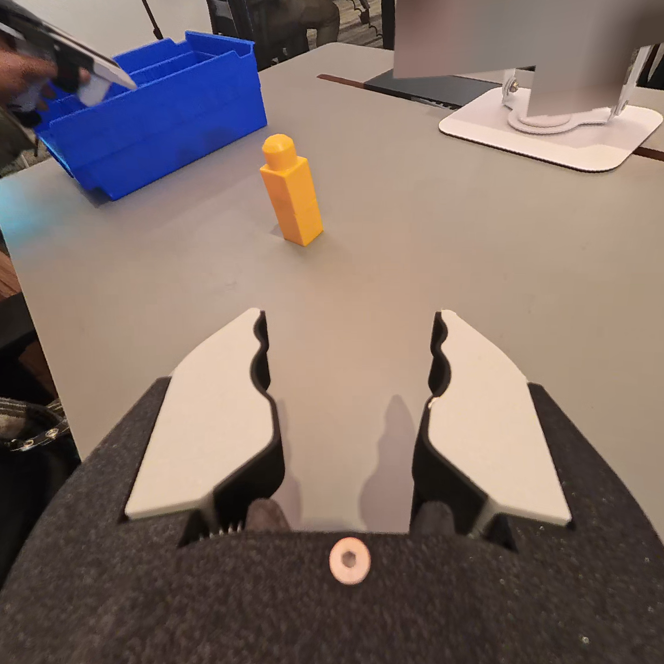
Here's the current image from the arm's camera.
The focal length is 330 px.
<question>How far into the scene is the table at 511,282, counting from the camera?</question>
<answer>26.5 cm</answer>
<question>closer to camera: point 268,44 or the bin at 165,126?</question>
<answer>The bin at 165,126</answer>
<question>Compute the norm of the vector from the table at 511,282 to the bin at 165,126.</question>
<answer>47.5 cm</answer>
<question>Which one's further back, point 77,387 or point 219,477?</question>
<answer>Point 77,387</answer>
<question>Please report the distance between the lens and point 223,90.</question>
<answer>47.2 cm</answer>
<question>How far is point 514,309 from point 319,491?</question>
<answer>19.7 cm</answer>
<question>Compute the depth of point 514,309 in camera coordinates.</question>
<answer>24.9 cm</answer>
<question>Could you estimate how far point 268,311 is from the camera?</question>
<answer>29.5 cm</answer>
